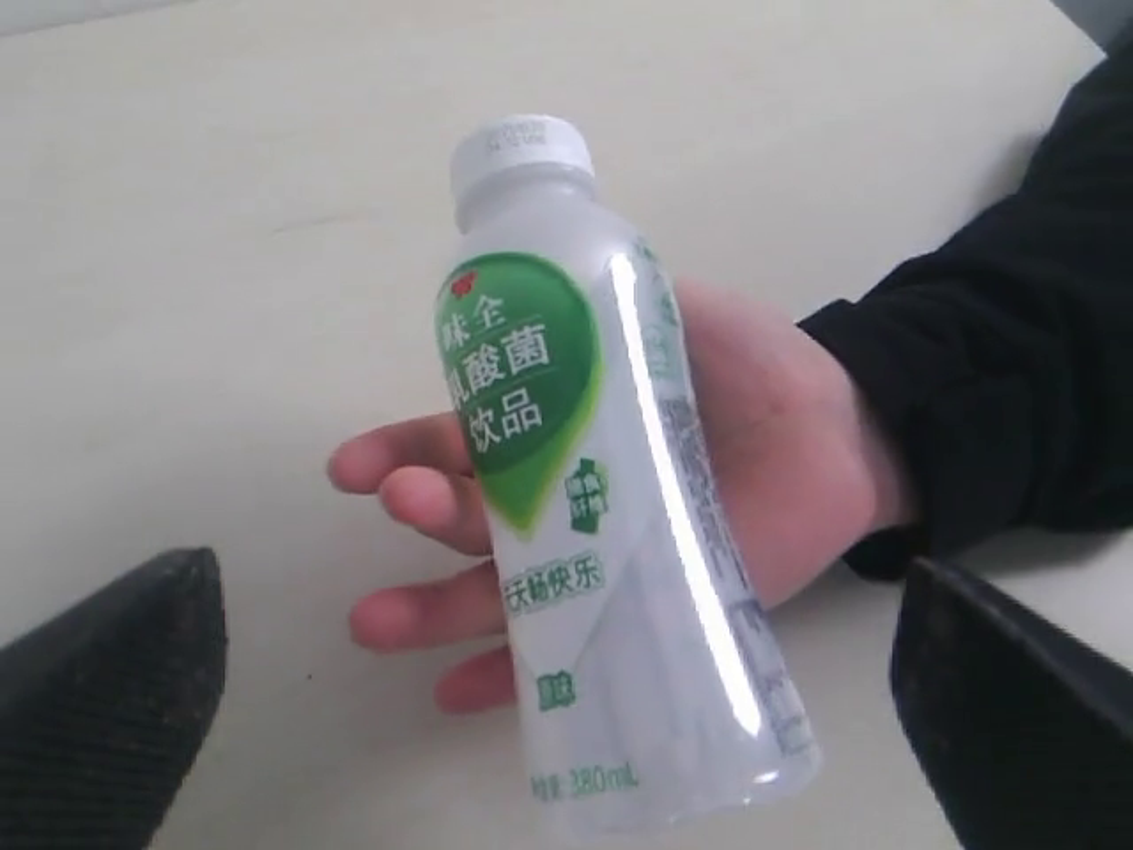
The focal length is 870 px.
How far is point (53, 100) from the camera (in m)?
0.35
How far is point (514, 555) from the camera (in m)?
0.18
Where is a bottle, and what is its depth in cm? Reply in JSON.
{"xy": [662, 716], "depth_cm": 16.0}
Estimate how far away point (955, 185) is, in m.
0.42
